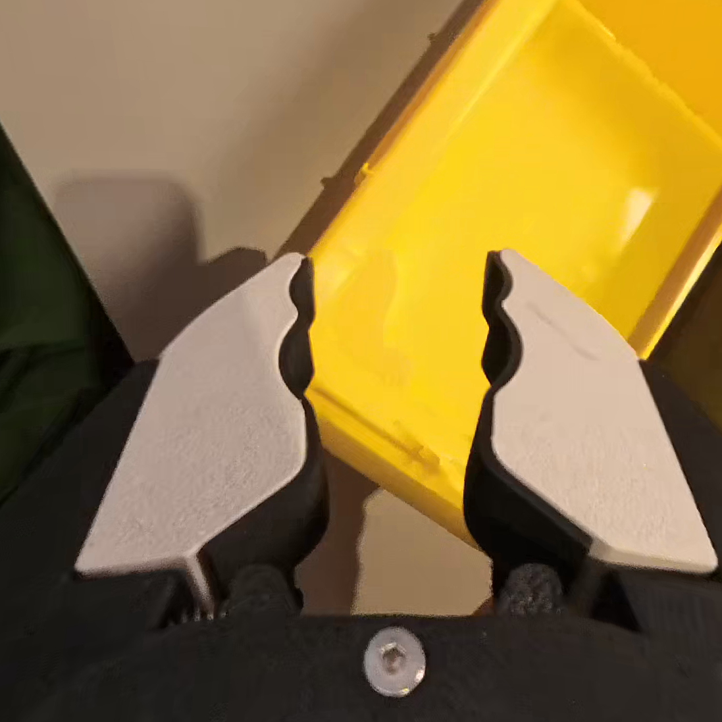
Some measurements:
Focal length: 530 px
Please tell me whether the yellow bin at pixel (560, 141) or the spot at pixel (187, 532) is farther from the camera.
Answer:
the yellow bin at pixel (560, 141)
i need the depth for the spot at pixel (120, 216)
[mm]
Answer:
201mm
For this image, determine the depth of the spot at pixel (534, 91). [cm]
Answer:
21.1cm
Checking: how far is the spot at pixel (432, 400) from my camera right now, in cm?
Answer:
22.6cm
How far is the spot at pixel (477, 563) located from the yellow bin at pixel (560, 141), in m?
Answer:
0.190m
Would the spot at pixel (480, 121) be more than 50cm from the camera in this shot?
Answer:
no
